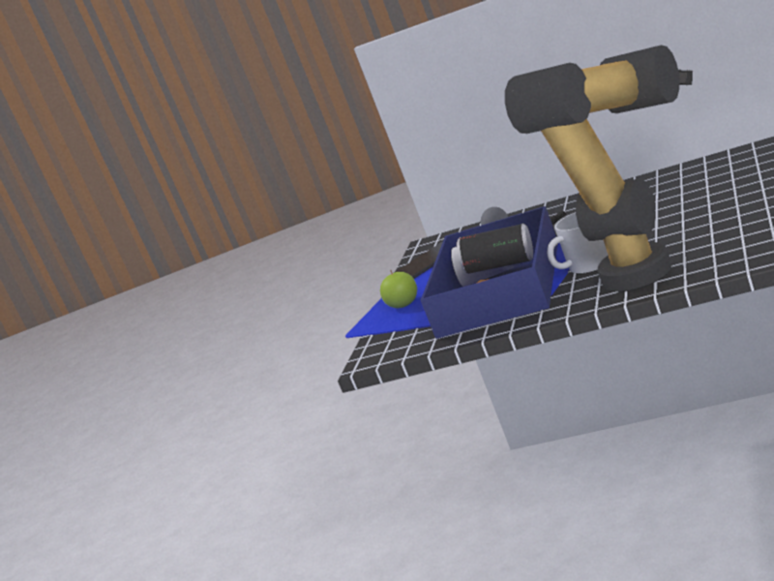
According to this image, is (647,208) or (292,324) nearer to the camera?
(647,208)

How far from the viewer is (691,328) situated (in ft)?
8.71

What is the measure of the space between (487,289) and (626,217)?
0.847ft

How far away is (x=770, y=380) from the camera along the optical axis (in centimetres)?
266.6

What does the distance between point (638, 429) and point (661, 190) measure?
73.7cm

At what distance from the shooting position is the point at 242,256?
18.320 feet

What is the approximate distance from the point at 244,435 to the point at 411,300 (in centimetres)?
158.8

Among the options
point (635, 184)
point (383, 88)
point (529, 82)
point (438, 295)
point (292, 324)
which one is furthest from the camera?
point (292, 324)

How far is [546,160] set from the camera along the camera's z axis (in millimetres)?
2567

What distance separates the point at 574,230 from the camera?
1962 millimetres

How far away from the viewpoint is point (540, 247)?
78.07 inches

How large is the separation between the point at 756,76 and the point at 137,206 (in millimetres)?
3822

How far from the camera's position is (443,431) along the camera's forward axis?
122.78 inches

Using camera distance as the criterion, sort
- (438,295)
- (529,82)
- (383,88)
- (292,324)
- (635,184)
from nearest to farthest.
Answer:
1. (529,82)
2. (635,184)
3. (438,295)
4. (383,88)
5. (292,324)

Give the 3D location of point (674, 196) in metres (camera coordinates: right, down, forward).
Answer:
(0.538, -0.176, 2.177)

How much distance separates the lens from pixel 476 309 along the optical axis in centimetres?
193.2

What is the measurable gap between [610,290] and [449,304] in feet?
0.87

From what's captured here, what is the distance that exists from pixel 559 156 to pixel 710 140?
82.9cm

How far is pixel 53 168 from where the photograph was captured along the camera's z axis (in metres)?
5.59

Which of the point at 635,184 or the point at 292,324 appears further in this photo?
the point at 292,324

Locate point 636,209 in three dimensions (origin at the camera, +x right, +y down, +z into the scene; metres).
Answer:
(0.388, -0.126, 1.812)

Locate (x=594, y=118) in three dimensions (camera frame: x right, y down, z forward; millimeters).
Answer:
(447, -370, 2506)
